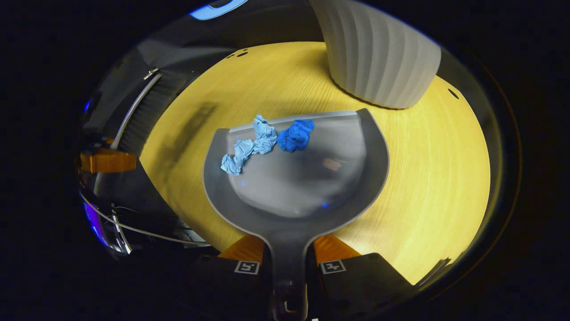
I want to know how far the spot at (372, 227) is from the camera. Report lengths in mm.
117 mm

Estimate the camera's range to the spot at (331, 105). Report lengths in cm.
18.7 cm

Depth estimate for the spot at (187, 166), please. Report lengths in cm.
22.0 cm

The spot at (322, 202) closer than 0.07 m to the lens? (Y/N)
N

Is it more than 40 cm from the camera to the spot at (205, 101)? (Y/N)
N

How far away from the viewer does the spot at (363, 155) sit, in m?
0.142 m

